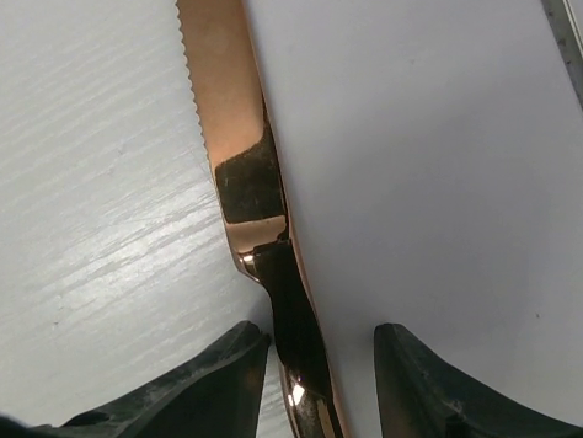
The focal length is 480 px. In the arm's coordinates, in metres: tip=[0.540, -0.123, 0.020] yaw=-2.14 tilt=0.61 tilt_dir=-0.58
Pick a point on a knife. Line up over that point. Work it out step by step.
Knife: pixel (219, 47)
Spot straight below the gripper: (318, 328)
Offset right in the picture ≈ -0.028 m
Offset up in the picture ≈ 0.081 m
Picture right, in the arm's axes = (cos(yaw), sin(yaw)) = (cos(-2.14), sin(-2.14)) = (-0.539, -0.842)
Picture up, in the arm's axes = (-sin(yaw), cos(yaw)) = (0.842, -0.539)
Move = offset right · picture right + offset up · picture up = -0.028 · (-0.539, -0.842) + 0.081 · (0.842, -0.539) = (0.083, -0.020) m
Target = tip + move = (0.540, -0.123) + (0.083, -0.020) = (0.623, -0.143) m
Length of the move = √(0.083² + (-0.020)²) = 0.085 m
Lined up already (within 0.02 m)? 0.085 ≥ 0.02, so no
